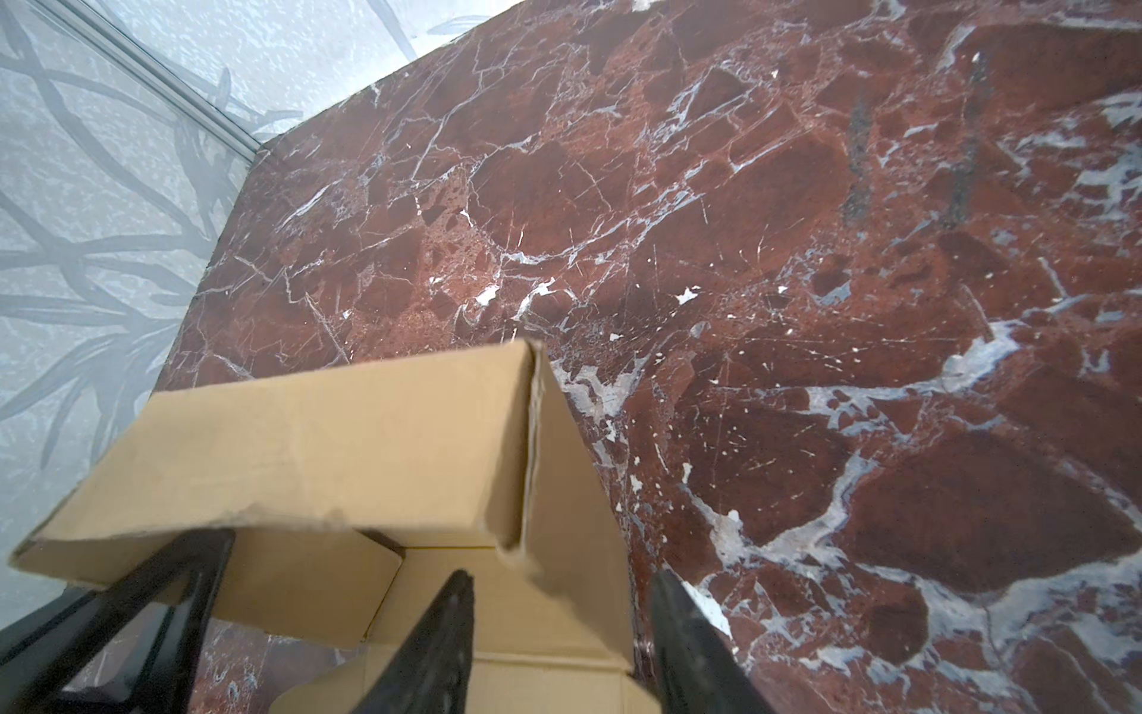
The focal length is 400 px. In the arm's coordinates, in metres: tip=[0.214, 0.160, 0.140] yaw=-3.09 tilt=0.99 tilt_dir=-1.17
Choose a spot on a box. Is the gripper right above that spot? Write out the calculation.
Box: at (426, 454)
Spot straight below the gripper: (675, 573)
Offset right in the image ≈ -0.019 m
Offset up in the image ≈ 0.027 m
Image right, in the arm's axes = (cos(yaw), sin(yaw)) = (cos(-3.09), sin(-3.09)) = (-0.999, -0.052)
Image up, in the arm's axes = (-sin(yaw), cos(yaw)) = (0.052, -0.999)
Move = offset right × image right + offset up × image up = -0.019 × (-0.999, -0.052) + 0.027 × (0.052, -0.999) = (0.020, -0.026) m
Target = tip + move = (0.214, 0.160) + (0.020, -0.026) = (0.234, 0.134) m
Length of the move = √(0.020² + (-0.026)²) = 0.033 m
Lined up (within 0.02 m)? 0.033 ≥ 0.02, so no
